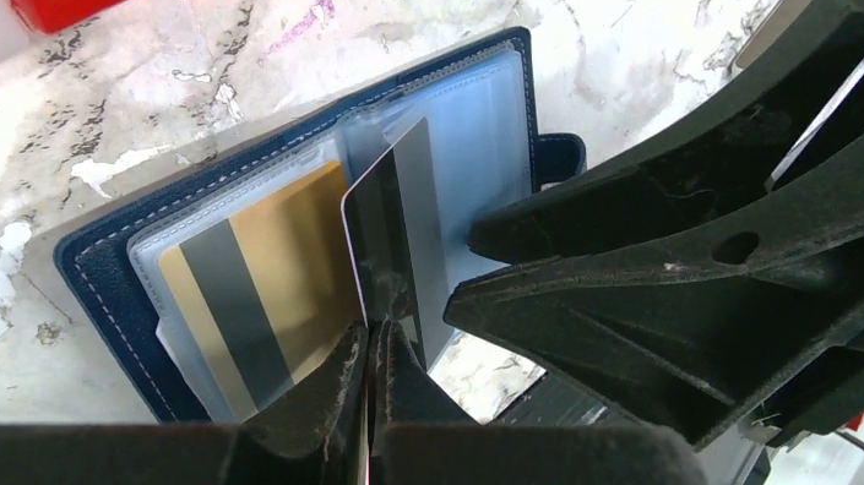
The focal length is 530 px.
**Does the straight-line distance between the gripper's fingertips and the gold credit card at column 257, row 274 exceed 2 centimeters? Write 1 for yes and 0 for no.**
1

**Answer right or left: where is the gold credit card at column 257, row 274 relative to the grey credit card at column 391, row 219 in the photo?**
left

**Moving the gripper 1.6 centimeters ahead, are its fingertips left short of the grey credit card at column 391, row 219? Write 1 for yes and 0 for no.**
1

